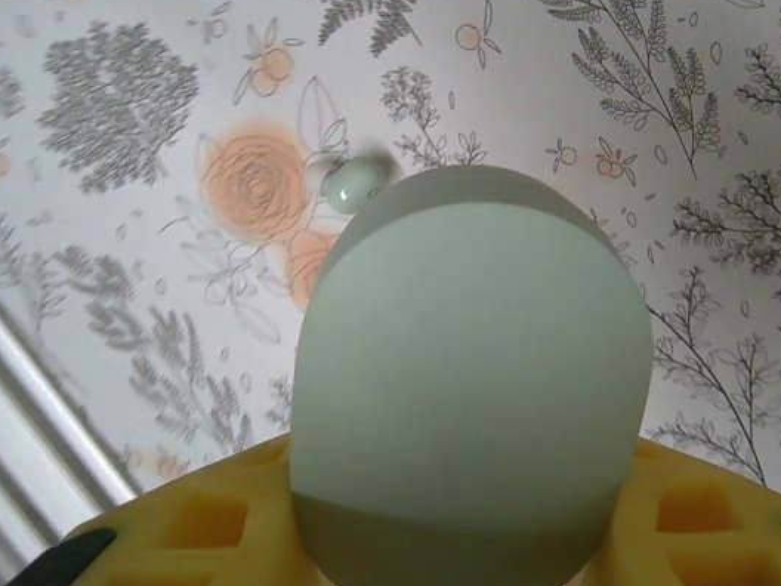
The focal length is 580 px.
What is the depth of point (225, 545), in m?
0.064
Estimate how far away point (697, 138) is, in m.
0.193
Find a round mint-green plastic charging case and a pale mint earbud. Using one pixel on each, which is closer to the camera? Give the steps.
Round mint-green plastic charging case: pixel (477, 344), depth ~ 6.0 cm
Pale mint earbud: pixel (345, 184), depth ~ 19.0 cm
Depths: 6.0 < 19.0
Answer: round mint-green plastic charging case
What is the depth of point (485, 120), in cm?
19.8
